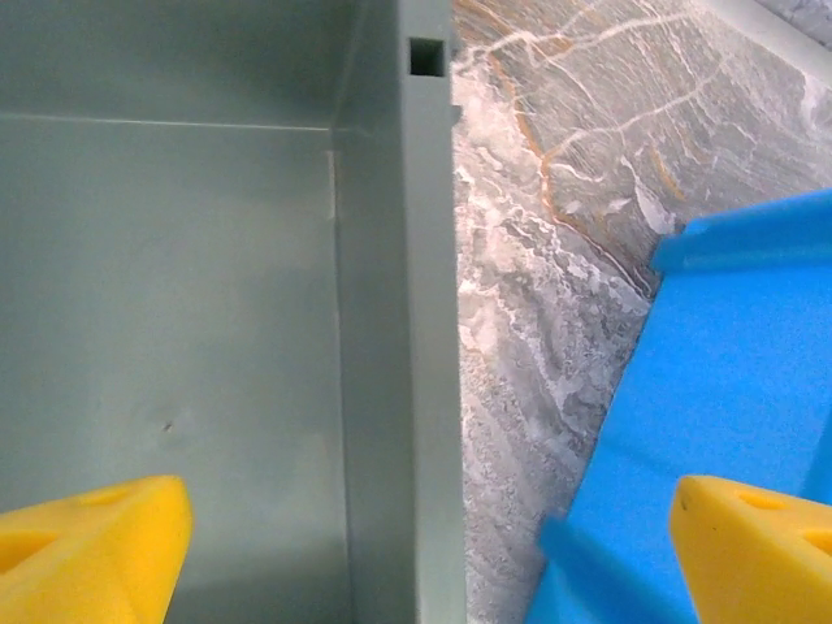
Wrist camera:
the blue bin near (723, 395) separation from fingertips: 133 mm
lateral correction for the grey bin near (229, 302): left
tool tip to the grey bin near (229, 302) along axis: 107 mm
